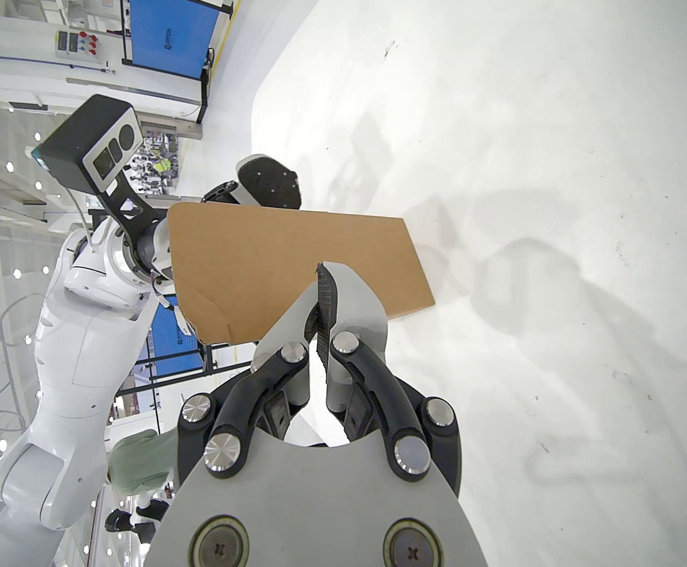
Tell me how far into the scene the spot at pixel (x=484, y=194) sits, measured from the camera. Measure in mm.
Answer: 166 millimetres
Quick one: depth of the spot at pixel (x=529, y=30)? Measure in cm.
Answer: 13.1 centimetres
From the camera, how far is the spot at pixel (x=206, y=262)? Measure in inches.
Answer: 5.4 inches
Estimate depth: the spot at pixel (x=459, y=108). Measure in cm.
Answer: 17.3 centimetres
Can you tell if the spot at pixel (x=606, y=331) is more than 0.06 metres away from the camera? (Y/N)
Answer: Y
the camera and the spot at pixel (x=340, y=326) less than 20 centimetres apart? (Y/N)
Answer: Y
